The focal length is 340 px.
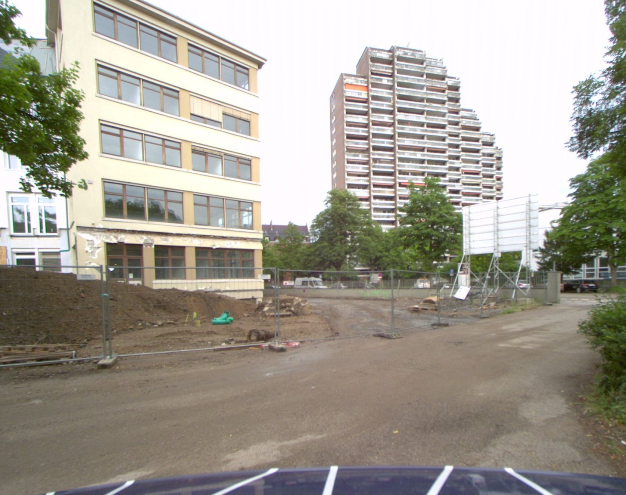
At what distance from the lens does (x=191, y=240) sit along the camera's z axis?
89.1 feet

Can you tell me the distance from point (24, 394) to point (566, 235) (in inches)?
1918

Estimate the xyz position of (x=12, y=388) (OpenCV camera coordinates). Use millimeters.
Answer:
(-5094, 2419, 5840)

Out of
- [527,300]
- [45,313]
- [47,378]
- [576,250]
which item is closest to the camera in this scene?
[47,378]

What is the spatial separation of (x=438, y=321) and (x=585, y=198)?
102 ft

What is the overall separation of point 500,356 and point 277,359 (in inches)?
191

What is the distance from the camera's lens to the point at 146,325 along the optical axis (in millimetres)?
13193

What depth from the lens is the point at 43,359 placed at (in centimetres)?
766

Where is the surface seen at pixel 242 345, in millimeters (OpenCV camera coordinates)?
(-2011, 2816, 9619)

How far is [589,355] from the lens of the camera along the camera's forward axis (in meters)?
3.66

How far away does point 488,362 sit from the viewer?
242 inches

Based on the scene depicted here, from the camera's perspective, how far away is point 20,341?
9485 millimetres

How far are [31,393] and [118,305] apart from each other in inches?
333

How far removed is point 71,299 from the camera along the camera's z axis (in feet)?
38.9

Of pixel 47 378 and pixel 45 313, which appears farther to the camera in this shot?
pixel 45 313

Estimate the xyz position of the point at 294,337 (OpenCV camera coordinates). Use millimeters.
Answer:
(-563, 2928, 10779)

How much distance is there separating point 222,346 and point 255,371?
311cm

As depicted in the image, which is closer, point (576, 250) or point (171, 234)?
point (171, 234)

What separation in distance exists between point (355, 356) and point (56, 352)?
6982mm

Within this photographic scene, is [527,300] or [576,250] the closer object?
[527,300]

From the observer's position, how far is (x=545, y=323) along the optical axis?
36.9 ft

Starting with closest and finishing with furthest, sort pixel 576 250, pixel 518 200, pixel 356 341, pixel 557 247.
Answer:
pixel 356 341 → pixel 518 200 → pixel 576 250 → pixel 557 247

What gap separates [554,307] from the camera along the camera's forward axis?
16125 mm
